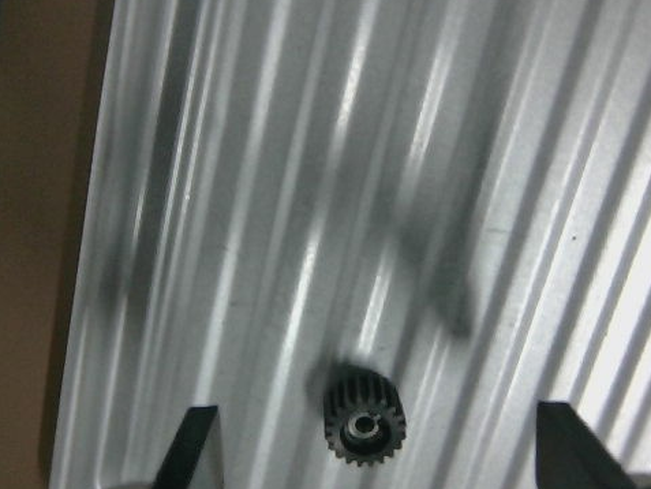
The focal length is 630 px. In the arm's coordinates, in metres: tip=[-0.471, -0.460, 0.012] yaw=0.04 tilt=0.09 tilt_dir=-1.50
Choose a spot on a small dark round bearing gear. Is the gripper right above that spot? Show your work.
Small dark round bearing gear: pixel (363, 417)
Where the gripper would land: (374, 420)
Offset right in the image ~ -0.002 m
Offset up in the image ~ -0.003 m
Image right, in the arm's axes = (cos(yaw), sin(yaw)) = (cos(0.04), sin(0.04)) = (0.999, 0.040)
Image up, in the arm's axes = (-sin(yaw), cos(yaw)) = (-0.040, 0.999)
Move = offset right * image right + offset up * image up = -0.002 * (0.999, 0.040) + (-0.003) * (-0.040, 0.999) = (-0.002, -0.003) m
Target = tip + move = (-0.471, -0.460) + (-0.002, -0.003) = (-0.473, -0.463) m
Distance to move = sqrt((-0.002)**2 + (-0.003)**2) = 0.004 m
Lined up (within 0.02 m)? 0.004 < 0.02, so yes
